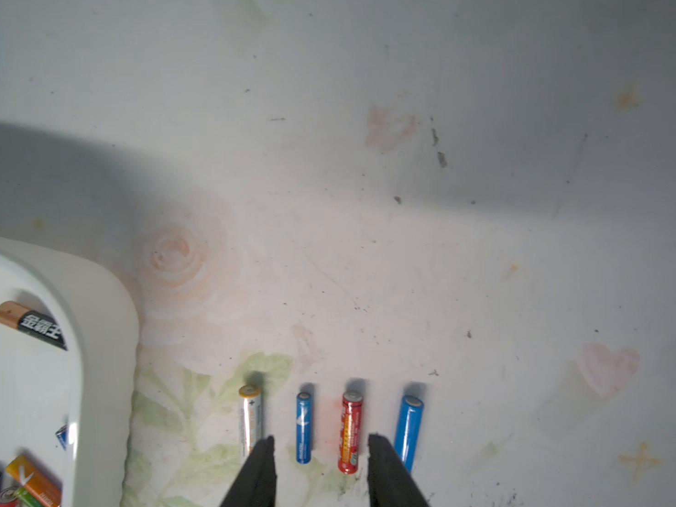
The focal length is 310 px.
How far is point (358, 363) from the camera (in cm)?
20.4
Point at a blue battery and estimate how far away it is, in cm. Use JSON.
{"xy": [305, 398], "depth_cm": 20.1}
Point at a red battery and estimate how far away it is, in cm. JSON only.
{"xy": [351, 416], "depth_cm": 19.7}
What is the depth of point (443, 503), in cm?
21.6
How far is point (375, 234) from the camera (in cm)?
19.2
